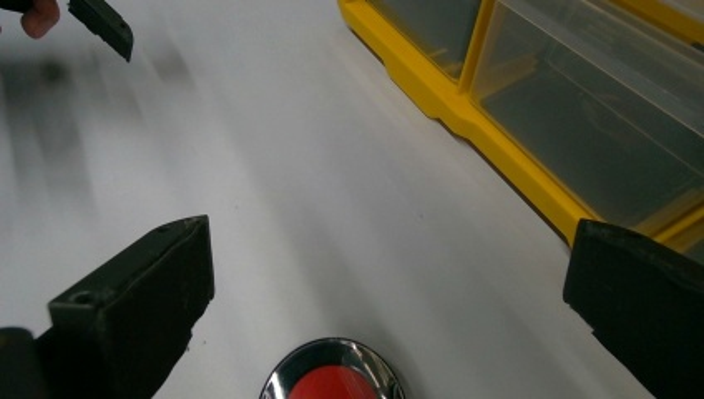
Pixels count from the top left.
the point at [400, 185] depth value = 21.0 cm.
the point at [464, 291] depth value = 17.7 cm.
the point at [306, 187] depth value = 21.2 cm.
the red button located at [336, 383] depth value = 15.2 cm.
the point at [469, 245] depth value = 19.0 cm.
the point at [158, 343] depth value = 6.8 cm.
